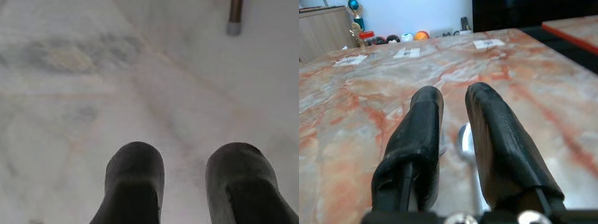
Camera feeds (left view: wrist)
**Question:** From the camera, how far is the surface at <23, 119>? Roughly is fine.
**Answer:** 67cm.

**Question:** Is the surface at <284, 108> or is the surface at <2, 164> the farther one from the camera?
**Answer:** The surface at <2, 164>.

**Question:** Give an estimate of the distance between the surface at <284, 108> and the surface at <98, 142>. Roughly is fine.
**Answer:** 32cm.

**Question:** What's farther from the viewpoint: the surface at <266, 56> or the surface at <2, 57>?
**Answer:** The surface at <2, 57>.

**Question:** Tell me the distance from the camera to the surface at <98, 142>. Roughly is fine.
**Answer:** 63cm.

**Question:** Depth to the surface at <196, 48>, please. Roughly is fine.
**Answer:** 60cm.

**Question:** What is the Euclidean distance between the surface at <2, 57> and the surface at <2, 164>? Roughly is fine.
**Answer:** 20cm.

